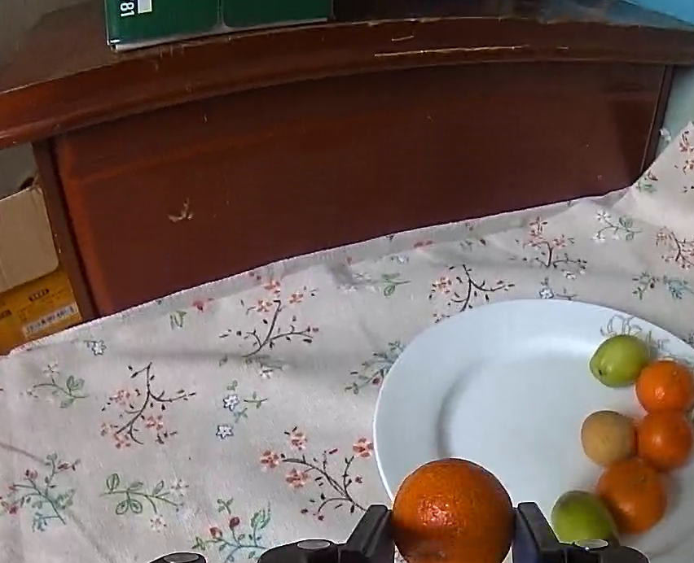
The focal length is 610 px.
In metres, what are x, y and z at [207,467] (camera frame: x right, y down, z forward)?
(-0.070, 0.088, 0.281)

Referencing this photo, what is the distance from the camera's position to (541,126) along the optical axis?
0.41 m

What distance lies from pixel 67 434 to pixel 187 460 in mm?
77

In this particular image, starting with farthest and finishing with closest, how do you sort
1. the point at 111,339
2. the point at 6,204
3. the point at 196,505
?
the point at 6,204
the point at 111,339
the point at 196,505

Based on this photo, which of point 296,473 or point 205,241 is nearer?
point 296,473

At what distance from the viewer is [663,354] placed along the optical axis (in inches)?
12.42

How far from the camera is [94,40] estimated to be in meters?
0.32

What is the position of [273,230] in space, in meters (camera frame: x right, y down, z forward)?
(-0.046, -0.032, 0.373)

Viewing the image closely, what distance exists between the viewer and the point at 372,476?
272 mm

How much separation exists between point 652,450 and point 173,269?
0.28 metres

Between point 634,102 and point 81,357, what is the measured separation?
430mm

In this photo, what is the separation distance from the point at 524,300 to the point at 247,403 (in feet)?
0.57

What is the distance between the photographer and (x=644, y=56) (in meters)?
0.38

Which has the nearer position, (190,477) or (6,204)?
(190,477)

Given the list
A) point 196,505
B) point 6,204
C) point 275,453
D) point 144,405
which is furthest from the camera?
point 6,204

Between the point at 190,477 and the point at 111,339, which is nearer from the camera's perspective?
the point at 190,477

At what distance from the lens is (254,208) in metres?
0.36

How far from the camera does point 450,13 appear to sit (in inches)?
13.00

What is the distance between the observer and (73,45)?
1.044 feet

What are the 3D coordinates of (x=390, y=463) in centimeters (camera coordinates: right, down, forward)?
(1.8, 8.0, 26.1)

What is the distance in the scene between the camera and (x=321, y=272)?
38.3cm

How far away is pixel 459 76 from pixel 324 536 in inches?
10.78

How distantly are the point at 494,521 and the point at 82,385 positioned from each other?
0.894ft
